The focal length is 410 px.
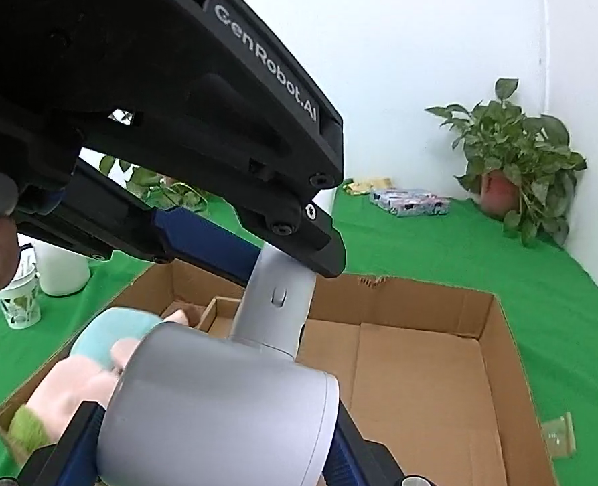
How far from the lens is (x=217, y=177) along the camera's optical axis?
103 millimetres

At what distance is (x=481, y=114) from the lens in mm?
1072

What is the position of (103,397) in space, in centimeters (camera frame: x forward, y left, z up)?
(26.9, 14.6, -11.7)

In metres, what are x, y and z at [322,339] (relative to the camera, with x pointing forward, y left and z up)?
(0.505, -0.031, -0.120)

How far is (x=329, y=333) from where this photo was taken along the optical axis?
0.516m

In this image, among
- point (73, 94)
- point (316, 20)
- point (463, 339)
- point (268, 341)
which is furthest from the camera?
point (316, 20)

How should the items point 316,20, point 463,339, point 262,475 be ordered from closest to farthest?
1. point 262,475
2. point 463,339
3. point 316,20

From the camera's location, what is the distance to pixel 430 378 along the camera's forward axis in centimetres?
44.4

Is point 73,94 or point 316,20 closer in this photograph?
point 73,94

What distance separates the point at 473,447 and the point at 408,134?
104.8 cm

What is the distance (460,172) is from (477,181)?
6.3 centimetres

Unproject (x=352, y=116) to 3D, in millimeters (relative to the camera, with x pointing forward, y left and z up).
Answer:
(1245, -180, 398)

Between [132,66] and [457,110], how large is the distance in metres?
1.148

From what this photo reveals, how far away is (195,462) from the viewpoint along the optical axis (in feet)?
0.288

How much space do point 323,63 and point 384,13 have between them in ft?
0.859

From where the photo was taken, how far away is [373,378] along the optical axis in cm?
44.0

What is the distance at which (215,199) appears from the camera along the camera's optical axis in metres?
1.072

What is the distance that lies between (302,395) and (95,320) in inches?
12.46

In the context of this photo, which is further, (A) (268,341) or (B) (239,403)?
(A) (268,341)

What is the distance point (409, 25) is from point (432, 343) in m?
1.009

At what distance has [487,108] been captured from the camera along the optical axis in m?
1.069

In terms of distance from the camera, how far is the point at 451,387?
1.412 feet

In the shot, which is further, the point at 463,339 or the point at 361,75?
the point at 361,75
